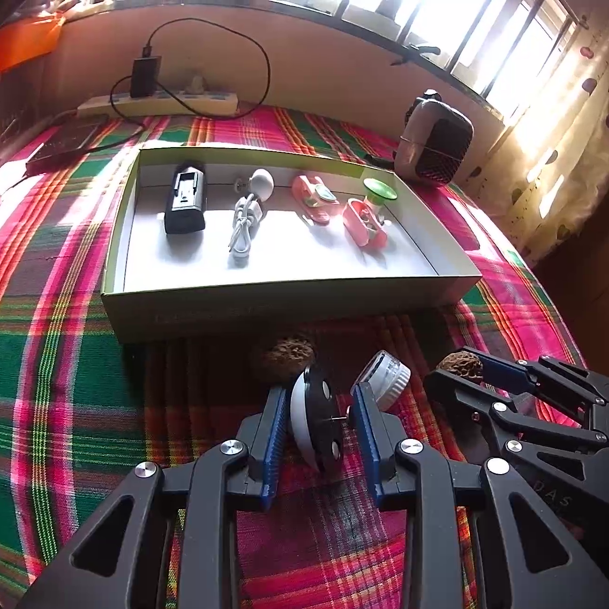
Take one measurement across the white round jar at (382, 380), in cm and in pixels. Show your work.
True size ≈ 2.1 cm
Edges: (366, 367), (401, 394)
Apparent size = √((401 − 366)² + (394 − 367)²) = 44 px
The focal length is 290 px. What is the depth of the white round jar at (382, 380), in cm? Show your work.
Distance = focal length × true size ÷ apparent size = 290 × 2.1 ÷ 44 = 13.8 cm
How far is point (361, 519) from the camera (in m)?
0.107
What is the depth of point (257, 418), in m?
0.095
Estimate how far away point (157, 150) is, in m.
0.165
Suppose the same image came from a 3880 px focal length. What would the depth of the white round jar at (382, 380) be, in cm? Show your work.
Distance = focal length × true size ÷ apparent size = 3880 × 2.1 ÷ 44 = 185.2 cm
